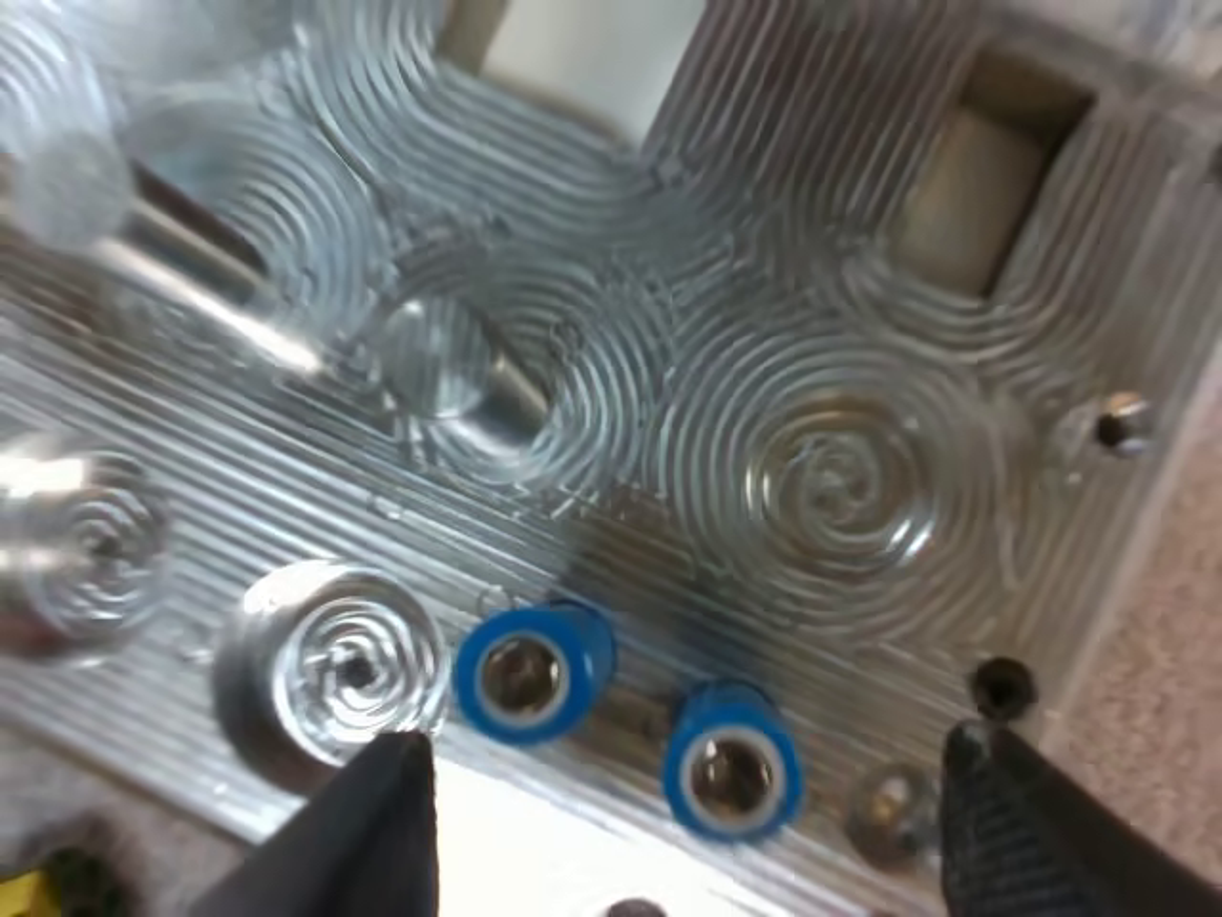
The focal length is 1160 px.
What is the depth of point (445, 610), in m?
0.197
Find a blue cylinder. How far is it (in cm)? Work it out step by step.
Position in the image: (537, 667)
Opposite edges: (524, 607), (547, 739)
Apparent span = sqrt((547 - 524)^2 + (739 - 607)^2) = 134 px
Physical span ≈ 1.7 cm
Depth = focal length * physical span / apparent span = 1160 * 1.7 / 134 = 14.7 cm
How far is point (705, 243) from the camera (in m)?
0.196
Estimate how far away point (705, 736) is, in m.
0.150
